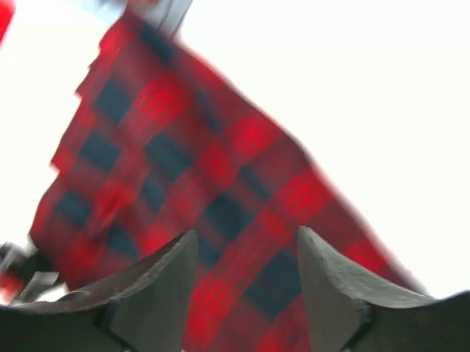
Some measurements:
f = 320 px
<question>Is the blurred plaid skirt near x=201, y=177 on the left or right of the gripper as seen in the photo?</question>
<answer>Should be left.</answer>
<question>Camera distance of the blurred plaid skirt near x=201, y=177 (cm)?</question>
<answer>Somewhere near 32.0 cm.</answer>
